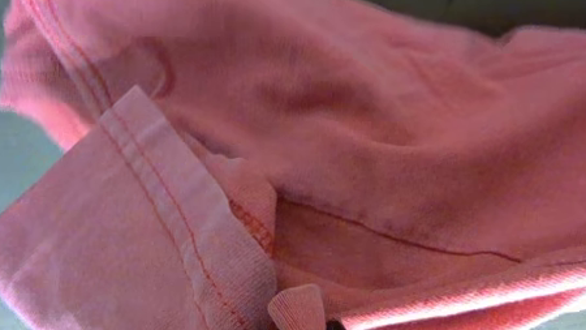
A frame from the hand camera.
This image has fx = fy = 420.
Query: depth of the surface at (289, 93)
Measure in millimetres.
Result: 190mm
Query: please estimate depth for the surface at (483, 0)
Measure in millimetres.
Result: 191mm
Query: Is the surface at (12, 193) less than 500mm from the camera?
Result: yes
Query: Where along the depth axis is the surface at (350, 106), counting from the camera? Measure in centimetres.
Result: 19.2cm
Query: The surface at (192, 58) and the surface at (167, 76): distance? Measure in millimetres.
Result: 13mm
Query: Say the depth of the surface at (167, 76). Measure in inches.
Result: 7.4in
